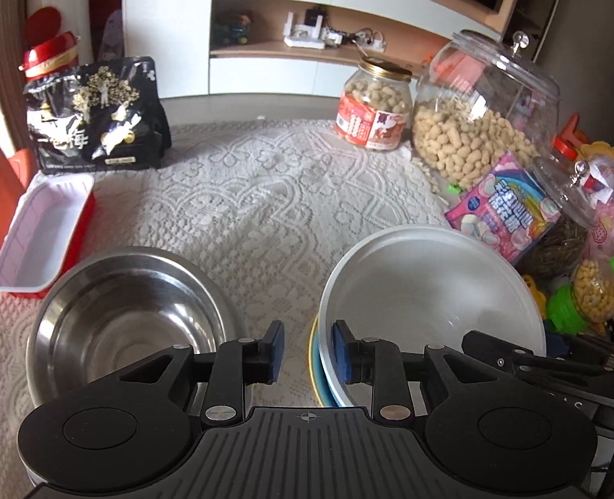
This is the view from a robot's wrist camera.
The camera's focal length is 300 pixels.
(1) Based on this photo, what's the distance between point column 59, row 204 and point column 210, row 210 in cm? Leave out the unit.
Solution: 23.2
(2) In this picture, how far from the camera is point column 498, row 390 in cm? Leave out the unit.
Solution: 6.0
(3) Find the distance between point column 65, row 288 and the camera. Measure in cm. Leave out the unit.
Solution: 18.3
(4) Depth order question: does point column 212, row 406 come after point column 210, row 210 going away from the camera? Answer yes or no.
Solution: No.
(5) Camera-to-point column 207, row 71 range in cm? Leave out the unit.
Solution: 129.2
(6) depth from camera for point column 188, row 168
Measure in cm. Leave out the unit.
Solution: 38.0
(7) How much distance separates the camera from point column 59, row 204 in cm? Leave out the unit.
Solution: 30.1
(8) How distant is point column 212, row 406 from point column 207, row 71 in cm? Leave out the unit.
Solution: 164.8
